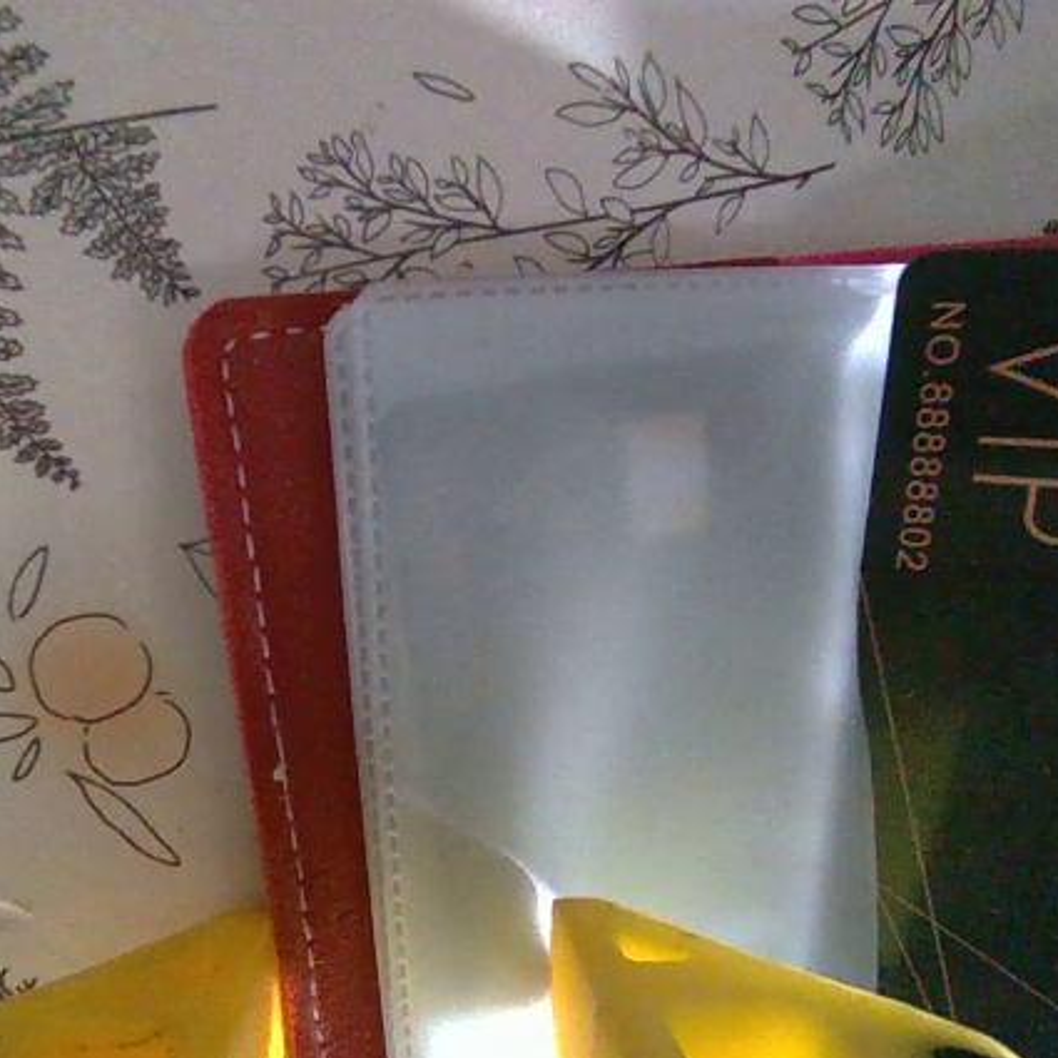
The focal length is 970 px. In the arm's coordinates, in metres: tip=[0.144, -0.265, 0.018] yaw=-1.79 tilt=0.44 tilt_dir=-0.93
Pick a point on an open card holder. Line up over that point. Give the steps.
Open card holder: at (257, 743)
Spot straight below the gripper: (420, 953)
Offset right in the image ≈ -0.015 m
Offset up in the image ≈ 0.023 m
Image right, in the arm's axes = (cos(yaw), sin(yaw)) = (cos(-1.79), sin(-1.79)) = (-0.217, -0.976)
Image up, in the arm's axes = (-sin(yaw), cos(yaw)) = (0.976, -0.217)
Move = offset right · image right + offset up · image up = -0.015 · (-0.217, -0.976) + 0.023 · (0.976, -0.217) = (0.026, 0.010) m
New position = tip + move = (0.144, -0.265) + (0.026, 0.010) = (0.170, -0.255) m
Length of the move = √(0.026² + 0.010²) = 0.028 m
Lined up already (within 0.02 m)? 0.028 ≥ 0.02, so no
